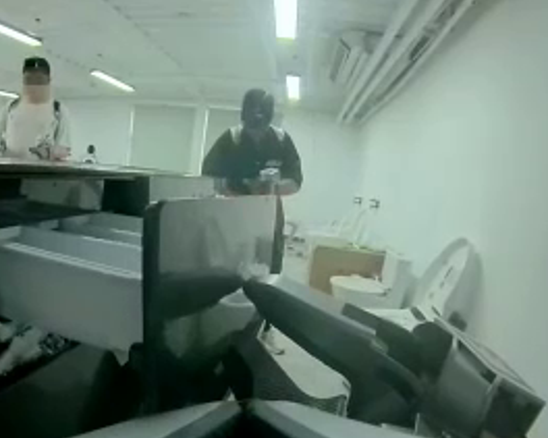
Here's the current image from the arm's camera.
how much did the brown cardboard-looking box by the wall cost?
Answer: there's no way to tell its price from the photo.
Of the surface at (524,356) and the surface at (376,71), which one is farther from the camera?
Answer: The surface at (376,71).
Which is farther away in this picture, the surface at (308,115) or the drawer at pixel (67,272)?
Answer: The surface at (308,115).
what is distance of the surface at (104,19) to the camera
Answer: 2.85 m.
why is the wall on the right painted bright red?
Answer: it isn't red, the wall on the right is white.
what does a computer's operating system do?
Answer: it manages the hardware and lets other programs run on the computer.
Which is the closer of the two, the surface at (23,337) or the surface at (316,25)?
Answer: The surface at (23,337).
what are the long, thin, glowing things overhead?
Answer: they're ceiling lights.
